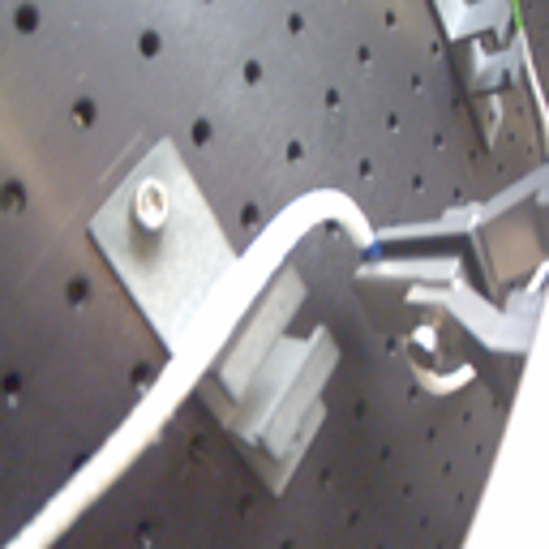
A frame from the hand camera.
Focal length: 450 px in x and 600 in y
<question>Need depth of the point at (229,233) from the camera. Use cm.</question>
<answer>It's roughly 13.2 cm from the lens.</answer>
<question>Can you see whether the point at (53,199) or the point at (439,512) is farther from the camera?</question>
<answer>Farther: the point at (439,512)</answer>
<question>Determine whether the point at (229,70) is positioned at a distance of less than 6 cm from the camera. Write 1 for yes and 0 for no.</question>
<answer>0</answer>
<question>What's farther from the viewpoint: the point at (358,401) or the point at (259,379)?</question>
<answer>The farther one is the point at (358,401).</answer>
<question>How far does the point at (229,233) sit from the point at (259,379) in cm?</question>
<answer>They're about 3.3 cm apart.</answer>
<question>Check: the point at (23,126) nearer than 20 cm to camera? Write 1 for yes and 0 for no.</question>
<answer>1</answer>
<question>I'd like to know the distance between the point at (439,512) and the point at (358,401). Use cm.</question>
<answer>I get 8.6 cm.</answer>
